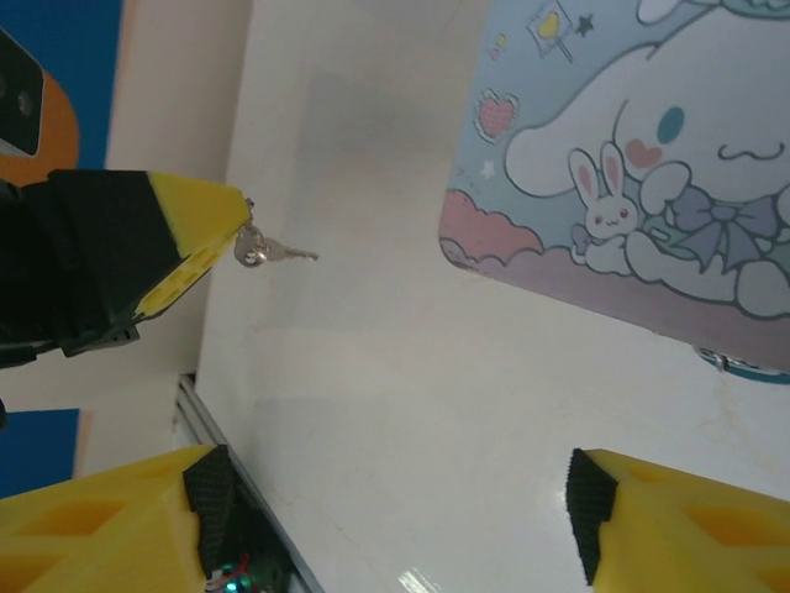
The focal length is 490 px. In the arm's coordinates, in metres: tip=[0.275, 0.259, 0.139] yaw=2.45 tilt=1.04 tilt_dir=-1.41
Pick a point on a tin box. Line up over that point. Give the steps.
Tin box: at (642, 161)
Where the gripper would land: (683, 424)
Gap right in the image ≈ 0.026 m, after correcting for the viewing angle (in raw pixels, the point is left of the landing spot)
Gap up in the image ≈ 0.069 m
Image right, in the arm's axes = (cos(yaw), sin(yaw)) = (cos(2.45), sin(2.45)) = (-0.770, 0.638)
Image up, in the arm's axes = (-sin(yaw), cos(yaw)) = (-0.638, -0.770)
Move = gap right * image right + gap up * image up = 0.026 * (-0.770, 0.638) + 0.069 * (-0.638, -0.770) = (-0.064, -0.037) m
Goal = tip + move = (0.275, 0.259) + (-0.064, -0.037) = (0.211, 0.222) m
Length of the move = sqrt((-0.064)^2 + (-0.037)^2) = 0.074 m
Lined up before moving (within 0.02 m)? 0.074 >= 0.02, so no
